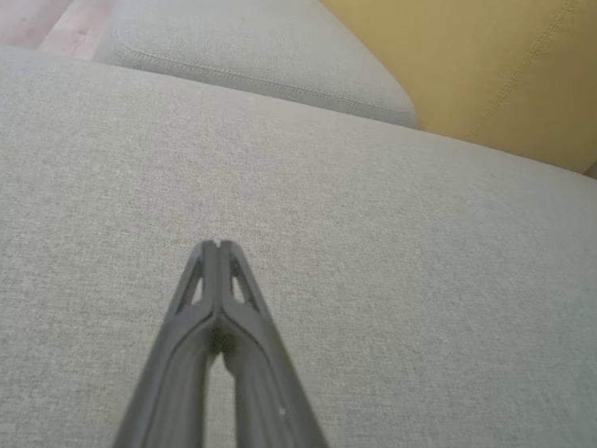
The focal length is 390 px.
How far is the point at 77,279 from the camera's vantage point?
185mm

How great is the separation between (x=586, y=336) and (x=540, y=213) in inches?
6.09

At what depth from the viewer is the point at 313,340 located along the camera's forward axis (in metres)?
0.220

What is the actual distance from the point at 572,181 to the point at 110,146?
0.602 m

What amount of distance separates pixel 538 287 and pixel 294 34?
0.583 meters

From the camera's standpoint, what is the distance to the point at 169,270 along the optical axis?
21.1 cm

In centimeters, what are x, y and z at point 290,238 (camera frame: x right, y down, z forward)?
(-0.6, 1.0, 26.7)

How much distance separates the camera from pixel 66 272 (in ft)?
0.607

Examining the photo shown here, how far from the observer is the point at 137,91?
354 millimetres

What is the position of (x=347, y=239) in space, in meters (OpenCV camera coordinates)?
(0.033, 0.011, 0.288)

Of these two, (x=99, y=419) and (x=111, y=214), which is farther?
(x=111, y=214)

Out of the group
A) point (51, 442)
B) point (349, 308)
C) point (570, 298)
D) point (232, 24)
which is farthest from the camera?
point (232, 24)

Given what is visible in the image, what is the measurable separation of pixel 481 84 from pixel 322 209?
54.0cm

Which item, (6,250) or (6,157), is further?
(6,157)

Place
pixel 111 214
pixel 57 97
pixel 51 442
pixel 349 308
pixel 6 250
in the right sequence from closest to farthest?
pixel 51 442 → pixel 6 250 → pixel 111 214 → pixel 349 308 → pixel 57 97

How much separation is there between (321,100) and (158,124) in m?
0.393

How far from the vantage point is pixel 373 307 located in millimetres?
254

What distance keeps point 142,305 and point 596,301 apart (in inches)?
13.82

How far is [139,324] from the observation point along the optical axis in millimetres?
183

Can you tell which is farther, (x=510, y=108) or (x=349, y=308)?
(x=510, y=108)

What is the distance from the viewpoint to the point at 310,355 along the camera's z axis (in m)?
0.214

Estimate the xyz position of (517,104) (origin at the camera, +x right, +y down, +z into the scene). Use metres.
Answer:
(0.344, -0.191, 0.697)

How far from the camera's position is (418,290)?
0.916 ft
